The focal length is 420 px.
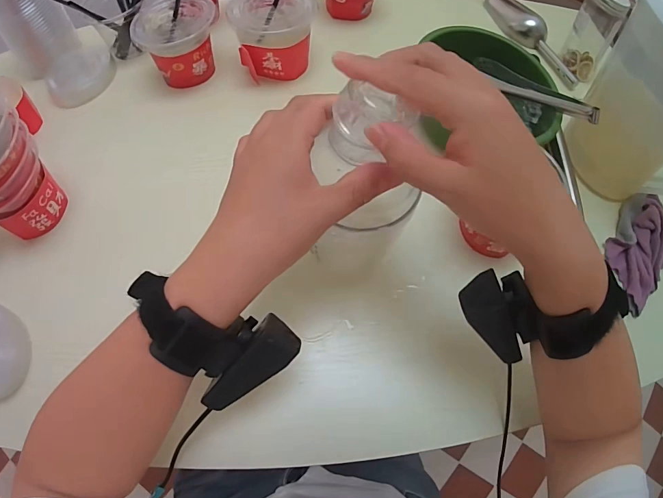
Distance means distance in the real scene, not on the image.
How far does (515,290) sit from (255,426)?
24.3 centimetres

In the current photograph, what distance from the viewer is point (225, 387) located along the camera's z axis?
0.250m

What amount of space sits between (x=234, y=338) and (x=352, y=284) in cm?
16.1

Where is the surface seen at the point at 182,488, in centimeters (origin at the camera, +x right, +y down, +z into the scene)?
(-17.5, 30.6, 44.5)

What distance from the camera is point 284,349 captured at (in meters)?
0.249

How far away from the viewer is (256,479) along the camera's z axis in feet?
1.482

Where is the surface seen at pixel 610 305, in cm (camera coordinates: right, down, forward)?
(17.3, 3.4, 21.4)

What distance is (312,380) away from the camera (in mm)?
360

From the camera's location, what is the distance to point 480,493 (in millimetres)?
955

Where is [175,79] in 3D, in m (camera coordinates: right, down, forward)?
(-0.176, -0.200, 0.441)

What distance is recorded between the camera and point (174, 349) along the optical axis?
0.211 meters

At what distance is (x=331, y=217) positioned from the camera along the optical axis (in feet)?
0.743

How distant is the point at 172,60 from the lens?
41.4cm

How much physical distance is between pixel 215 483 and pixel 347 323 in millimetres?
266

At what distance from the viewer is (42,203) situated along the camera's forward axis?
1.138 feet
